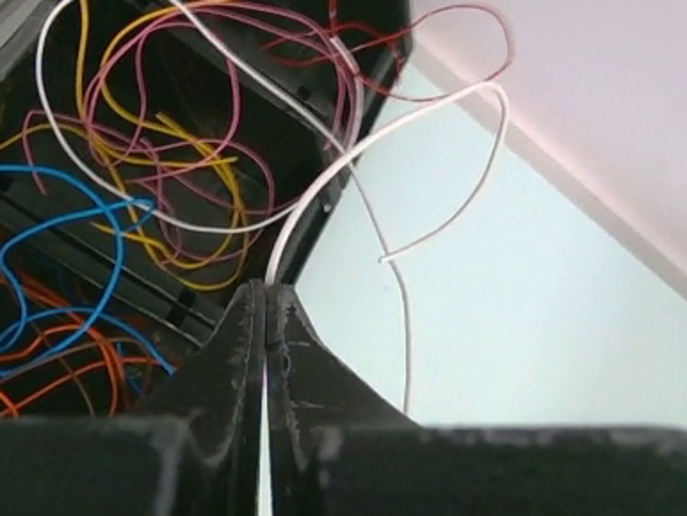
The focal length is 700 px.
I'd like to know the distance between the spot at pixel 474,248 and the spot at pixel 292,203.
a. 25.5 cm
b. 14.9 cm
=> b.
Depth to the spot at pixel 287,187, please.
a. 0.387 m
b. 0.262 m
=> a.
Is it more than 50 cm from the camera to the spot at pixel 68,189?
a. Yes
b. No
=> b.
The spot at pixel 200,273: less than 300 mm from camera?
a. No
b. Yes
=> a.
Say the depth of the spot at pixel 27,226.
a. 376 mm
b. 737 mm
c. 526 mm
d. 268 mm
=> d.
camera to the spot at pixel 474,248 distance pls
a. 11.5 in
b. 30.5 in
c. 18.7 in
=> c.
